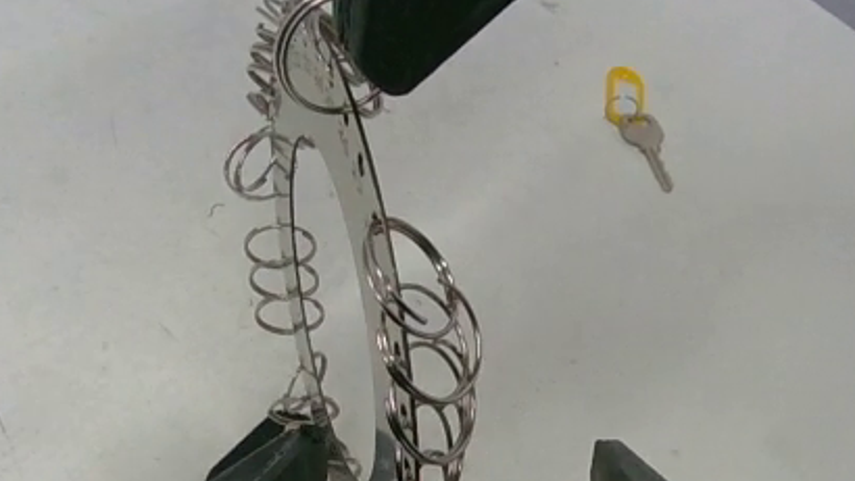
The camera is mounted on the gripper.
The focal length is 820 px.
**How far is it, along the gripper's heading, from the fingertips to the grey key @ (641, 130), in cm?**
Around 30.8 cm.

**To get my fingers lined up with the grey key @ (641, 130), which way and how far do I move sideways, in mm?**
Right: 89 mm.

